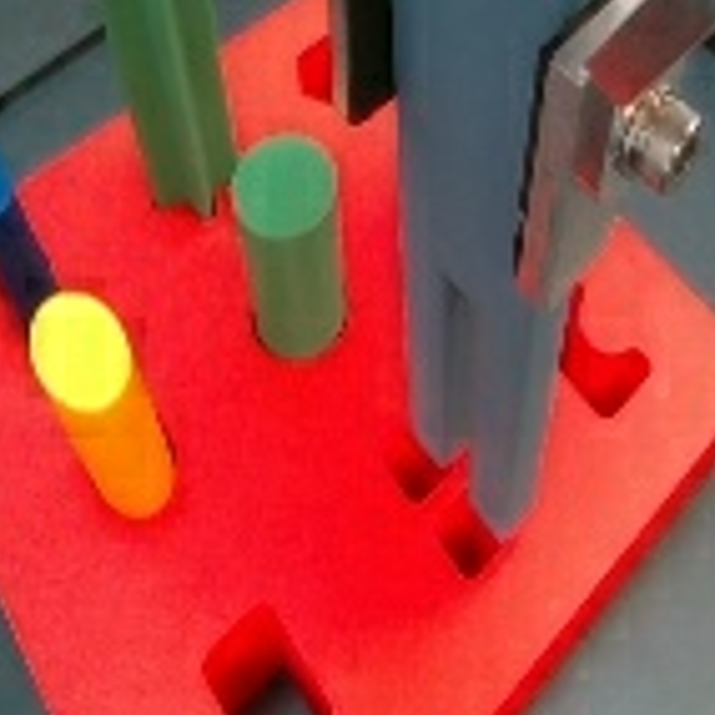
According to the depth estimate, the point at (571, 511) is 248 millimeters from the camera.
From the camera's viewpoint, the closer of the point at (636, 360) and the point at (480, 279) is the point at (480, 279).
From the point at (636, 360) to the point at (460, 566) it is 83 millimeters.
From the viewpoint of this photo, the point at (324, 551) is 247 millimeters away.
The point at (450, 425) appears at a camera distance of 223 millimeters.
